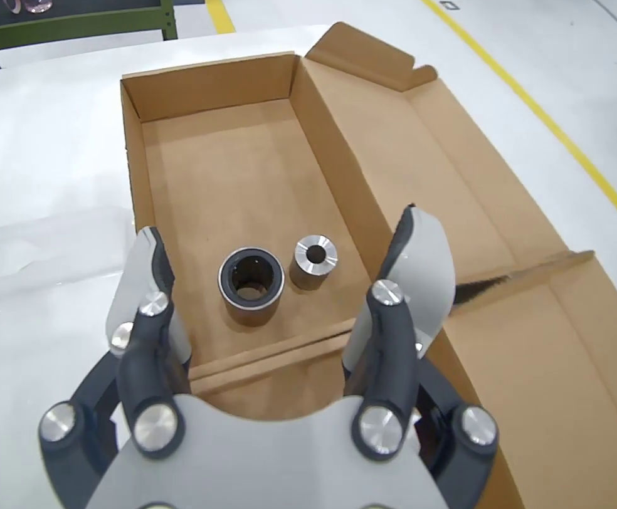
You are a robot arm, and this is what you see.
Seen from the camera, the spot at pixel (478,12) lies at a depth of 1884 mm.
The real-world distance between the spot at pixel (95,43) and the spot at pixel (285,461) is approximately 1712 mm.
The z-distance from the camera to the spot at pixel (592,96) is 1723 mm.
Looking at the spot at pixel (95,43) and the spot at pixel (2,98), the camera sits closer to the spot at pixel (2,98).
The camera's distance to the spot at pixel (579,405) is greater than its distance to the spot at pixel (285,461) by 232 mm.
